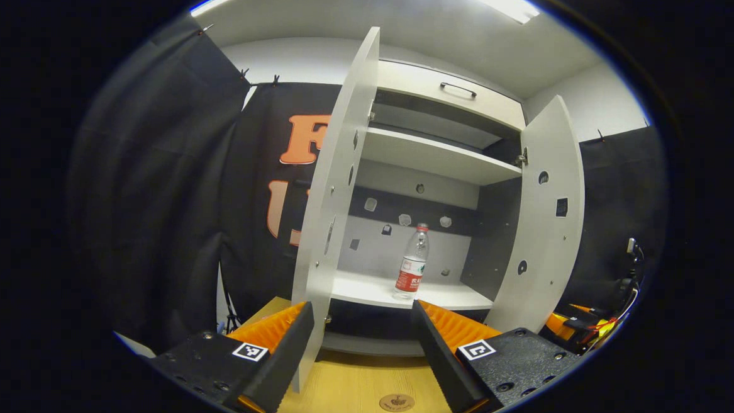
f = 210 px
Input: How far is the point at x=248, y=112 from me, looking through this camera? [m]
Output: The camera is 0.87m from the point at x=248, y=112.
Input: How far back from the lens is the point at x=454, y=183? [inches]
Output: The point at x=454, y=183 sits about 29in away.
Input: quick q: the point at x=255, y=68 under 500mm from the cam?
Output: No.
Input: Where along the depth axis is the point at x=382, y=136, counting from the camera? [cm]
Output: Maybe 49cm.
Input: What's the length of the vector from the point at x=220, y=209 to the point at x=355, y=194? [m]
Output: Best guess: 0.66m.
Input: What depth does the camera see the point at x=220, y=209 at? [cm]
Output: Looks like 78cm.
